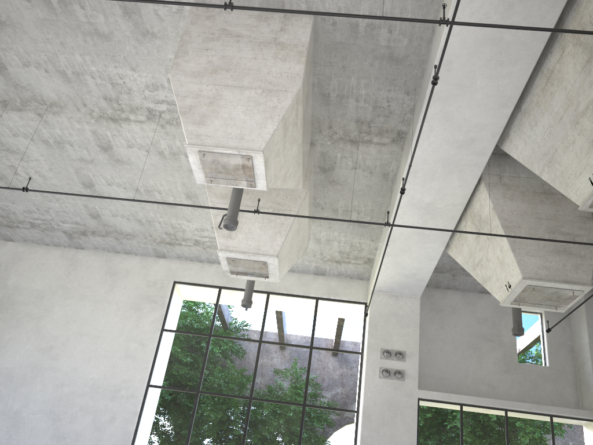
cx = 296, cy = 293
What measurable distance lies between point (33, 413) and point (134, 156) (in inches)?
303

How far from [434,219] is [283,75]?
16.8ft

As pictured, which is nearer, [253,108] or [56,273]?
[253,108]

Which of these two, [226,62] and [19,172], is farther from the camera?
[19,172]

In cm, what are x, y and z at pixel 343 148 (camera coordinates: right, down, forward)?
(96, -299, 1048)

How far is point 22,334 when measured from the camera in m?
15.0

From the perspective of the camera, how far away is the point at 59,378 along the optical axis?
14.4m

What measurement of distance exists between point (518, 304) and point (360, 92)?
16.2 ft

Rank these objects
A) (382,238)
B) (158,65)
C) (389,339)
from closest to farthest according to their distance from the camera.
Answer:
(158,65) < (382,238) < (389,339)

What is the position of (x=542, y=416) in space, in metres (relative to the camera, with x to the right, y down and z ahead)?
(14.55, 7.29, 30.03)

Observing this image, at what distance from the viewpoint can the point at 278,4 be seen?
308 inches

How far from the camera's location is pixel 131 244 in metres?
15.4

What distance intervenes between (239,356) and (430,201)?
23676 mm

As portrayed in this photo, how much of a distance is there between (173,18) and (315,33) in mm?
2331

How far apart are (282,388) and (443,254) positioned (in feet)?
60.3

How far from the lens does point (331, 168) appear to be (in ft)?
36.4

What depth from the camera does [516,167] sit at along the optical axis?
9.91m

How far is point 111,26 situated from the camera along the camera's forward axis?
8558 millimetres

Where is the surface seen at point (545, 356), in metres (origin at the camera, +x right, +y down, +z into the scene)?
(7.17, 1.82, 14.66)

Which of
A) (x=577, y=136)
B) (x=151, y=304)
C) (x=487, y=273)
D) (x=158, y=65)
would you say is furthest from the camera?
(x=151, y=304)

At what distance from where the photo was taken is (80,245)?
15936 millimetres

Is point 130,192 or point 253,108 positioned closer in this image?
point 253,108

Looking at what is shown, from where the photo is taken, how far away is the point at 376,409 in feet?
43.0
